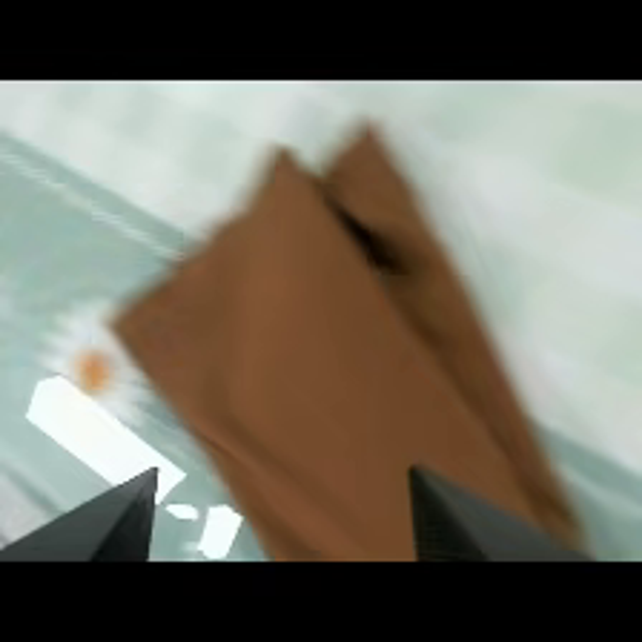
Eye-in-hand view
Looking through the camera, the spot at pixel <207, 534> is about 48.0 centimetres away.
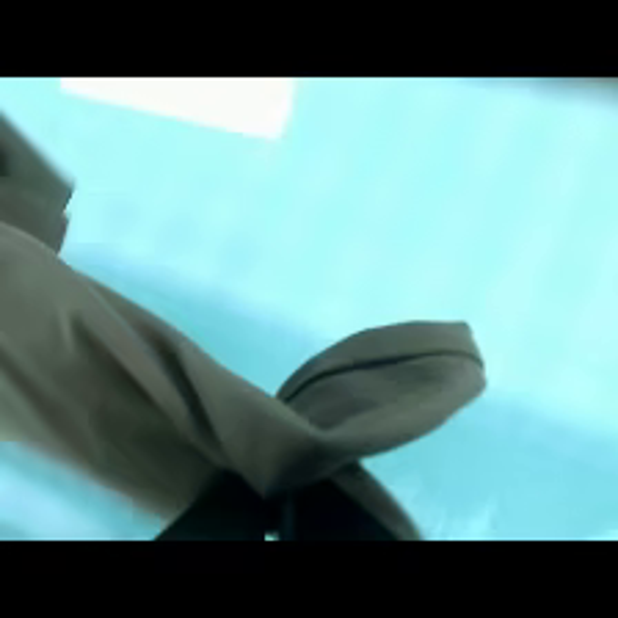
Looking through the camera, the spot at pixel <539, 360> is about 53.6 centimetres away.
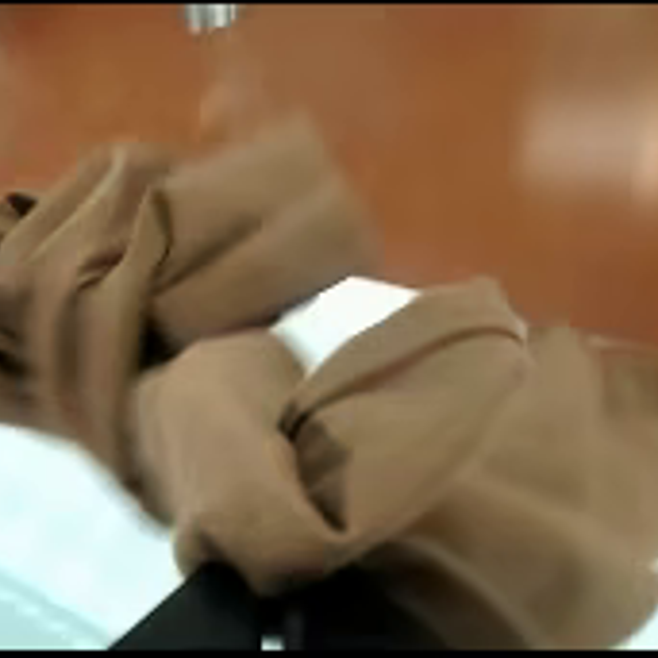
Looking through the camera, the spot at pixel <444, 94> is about 94.7 centimetres away.
